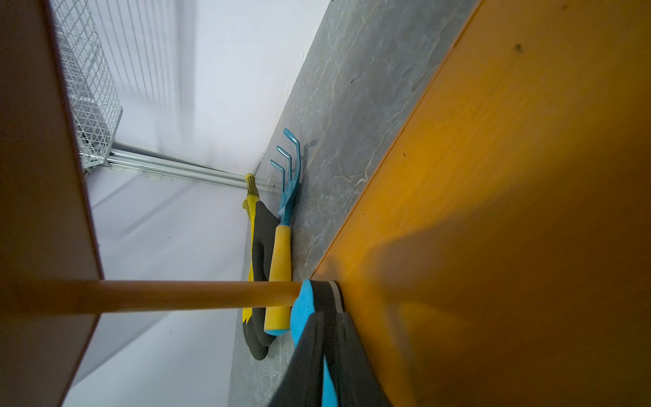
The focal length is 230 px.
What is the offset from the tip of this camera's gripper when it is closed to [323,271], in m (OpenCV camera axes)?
(-0.003, 0.003, 0.082)

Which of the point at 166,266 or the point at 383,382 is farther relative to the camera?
the point at 166,266

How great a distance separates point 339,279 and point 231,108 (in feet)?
1.405

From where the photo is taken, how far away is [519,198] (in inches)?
2.62

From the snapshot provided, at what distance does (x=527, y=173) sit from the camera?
66 millimetres

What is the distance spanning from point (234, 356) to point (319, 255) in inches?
17.03

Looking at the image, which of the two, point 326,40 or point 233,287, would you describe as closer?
point 233,287

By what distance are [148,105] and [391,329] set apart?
0.578 m

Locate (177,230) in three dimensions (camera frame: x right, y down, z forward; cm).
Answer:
(-37.4, 7.6, 56.9)

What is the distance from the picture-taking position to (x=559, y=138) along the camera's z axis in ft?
0.200

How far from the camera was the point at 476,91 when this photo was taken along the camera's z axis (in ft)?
0.282

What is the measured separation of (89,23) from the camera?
1.088 feet

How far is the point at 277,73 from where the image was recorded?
389mm

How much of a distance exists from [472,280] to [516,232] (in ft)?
0.064

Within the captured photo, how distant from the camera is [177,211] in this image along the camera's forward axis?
0.587 meters

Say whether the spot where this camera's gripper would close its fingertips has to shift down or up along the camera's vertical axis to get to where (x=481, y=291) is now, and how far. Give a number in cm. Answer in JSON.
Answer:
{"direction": "up", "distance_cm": 2.3}

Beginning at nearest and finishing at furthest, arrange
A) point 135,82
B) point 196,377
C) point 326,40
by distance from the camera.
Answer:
point 326,40
point 135,82
point 196,377

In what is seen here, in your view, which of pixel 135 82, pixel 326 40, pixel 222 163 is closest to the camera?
pixel 326 40

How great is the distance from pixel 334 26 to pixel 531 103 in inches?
9.62

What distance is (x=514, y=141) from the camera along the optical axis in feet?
0.231

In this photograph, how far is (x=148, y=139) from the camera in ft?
1.784

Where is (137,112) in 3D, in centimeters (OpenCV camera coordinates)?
(-39.4, -16.6, 47.4)

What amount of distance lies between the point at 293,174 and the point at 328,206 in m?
0.117

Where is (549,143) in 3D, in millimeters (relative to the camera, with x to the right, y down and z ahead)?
(61, -14, 63)

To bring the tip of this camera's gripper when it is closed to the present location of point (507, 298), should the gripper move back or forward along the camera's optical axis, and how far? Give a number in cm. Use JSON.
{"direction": "back", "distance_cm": 3.0}

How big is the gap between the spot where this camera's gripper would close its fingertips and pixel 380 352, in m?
0.029

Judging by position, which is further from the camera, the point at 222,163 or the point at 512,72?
the point at 222,163
